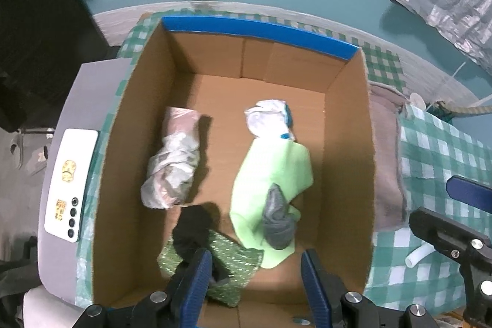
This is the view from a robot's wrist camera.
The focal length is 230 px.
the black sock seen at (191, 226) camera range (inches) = 9
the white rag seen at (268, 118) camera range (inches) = 9
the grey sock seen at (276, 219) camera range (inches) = 9
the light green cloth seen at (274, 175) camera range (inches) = 9
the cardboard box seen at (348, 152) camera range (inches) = 9
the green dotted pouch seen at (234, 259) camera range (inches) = 10
